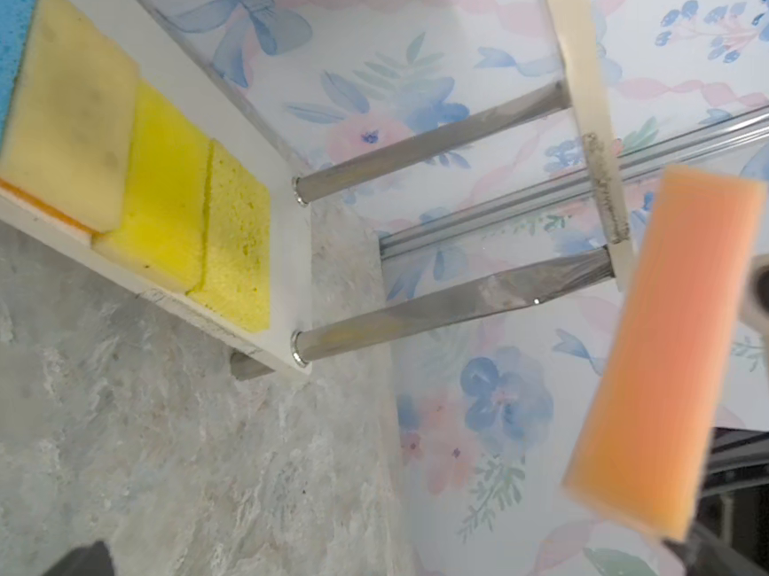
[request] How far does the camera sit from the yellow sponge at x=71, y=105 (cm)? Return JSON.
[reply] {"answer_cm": 32}
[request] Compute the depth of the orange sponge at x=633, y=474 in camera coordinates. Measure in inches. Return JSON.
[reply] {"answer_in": 6}
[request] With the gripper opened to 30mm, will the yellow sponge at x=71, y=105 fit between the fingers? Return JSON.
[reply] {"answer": false}
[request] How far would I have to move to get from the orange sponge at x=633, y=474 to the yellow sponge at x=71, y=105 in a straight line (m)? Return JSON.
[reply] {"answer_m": 0.32}
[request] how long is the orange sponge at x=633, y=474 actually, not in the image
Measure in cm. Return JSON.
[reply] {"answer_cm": 10}
